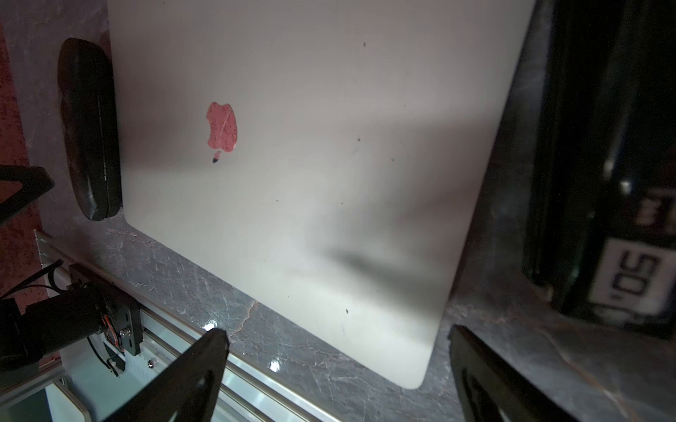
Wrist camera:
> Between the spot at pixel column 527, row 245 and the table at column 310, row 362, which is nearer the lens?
The spot at pixel column 527, row 245 is nearer.
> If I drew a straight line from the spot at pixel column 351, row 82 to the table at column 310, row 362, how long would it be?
Best guess: 17.5 centimetres.
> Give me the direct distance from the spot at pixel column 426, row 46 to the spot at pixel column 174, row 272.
About 28.0 centimetres apart.
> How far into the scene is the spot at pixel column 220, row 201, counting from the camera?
17.1 centimetres, roughly.
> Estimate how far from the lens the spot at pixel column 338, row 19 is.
The depth is 11.3 centimetres.
